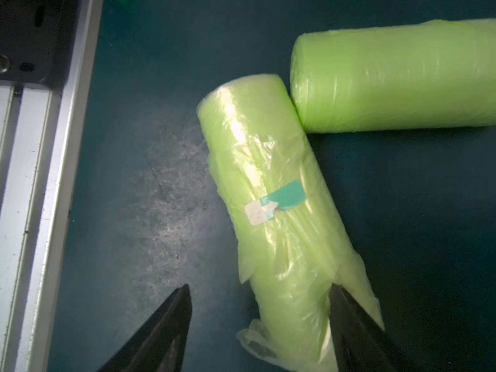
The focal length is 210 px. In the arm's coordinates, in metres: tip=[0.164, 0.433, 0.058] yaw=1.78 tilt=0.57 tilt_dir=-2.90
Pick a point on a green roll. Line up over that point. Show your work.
Green roll: pixel (261, 144)
Going straight down, the gripper lands at: (263, 300)
Error right in the image: about -0.001 m
Error up in the image: about 0.068 m
Image right, in the arm's axes = (cos(yaw), sin(yaw)) = (cos(1.78), sin(1.78)) = (-0.208, 0.978)
Image up, in the arm's axes = (-sin(yaw), cos(yaw)) = (-0.978, -0.208)
Move = error right * image right + error up * image up = -0.001 * (-0.208, 0.978) + 0.068 * (-0.978, -0.208) = (-0.066, -0.015) m
New position = tip + move = (0.164, 0.433) + (-0.066, -0.015) = (0.098, 0.418) m
Length of the move = sqrt((-0.066)^2 + (-0.015)^2) = 0.068 m
Lined up before moving (within 0.02 m)? 0.068 >= 0.02, so no
